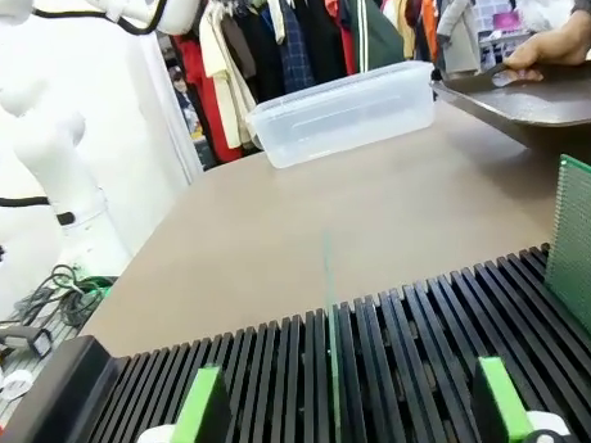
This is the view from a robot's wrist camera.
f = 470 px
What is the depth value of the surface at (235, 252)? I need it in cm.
About 49.0 centimetres.
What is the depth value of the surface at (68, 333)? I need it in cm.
About 75.9 centimetres.
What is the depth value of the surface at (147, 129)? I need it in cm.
About 189.1 centimetres.
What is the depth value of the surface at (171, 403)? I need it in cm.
About 24.0 centimetres.
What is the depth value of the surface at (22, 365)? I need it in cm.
About 71.1 centimetres.
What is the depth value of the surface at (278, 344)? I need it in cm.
About 27.3 centimetres.
